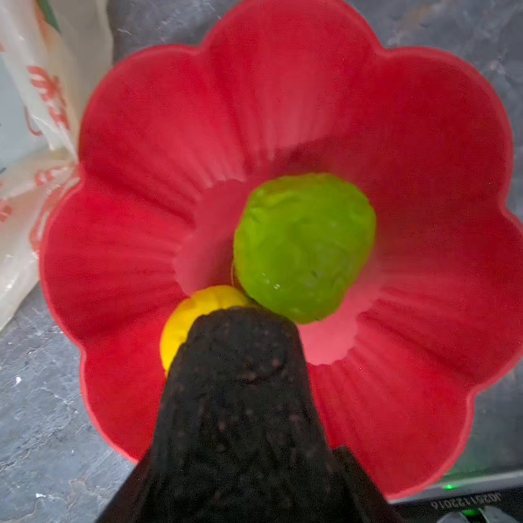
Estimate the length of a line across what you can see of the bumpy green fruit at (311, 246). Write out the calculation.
Actual span ≈ 5.9 cm
Edge pixels: (243, 213), (359, 270)
Span in the image = √((359 − 243)² + (270 − 213)²) = 129 px
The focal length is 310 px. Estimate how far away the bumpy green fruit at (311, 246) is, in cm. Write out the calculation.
Depth = focal length × actual span / span in the image = 310 × 5.9 / 129 = 14.2 cm
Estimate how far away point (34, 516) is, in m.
0.255
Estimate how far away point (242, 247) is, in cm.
14.9
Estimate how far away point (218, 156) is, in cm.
19.6
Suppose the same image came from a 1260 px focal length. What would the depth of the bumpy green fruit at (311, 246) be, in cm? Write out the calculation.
Depth = focal length × actual span / span in the image = 1260 × 5.9 / 129 = 57.6 cm
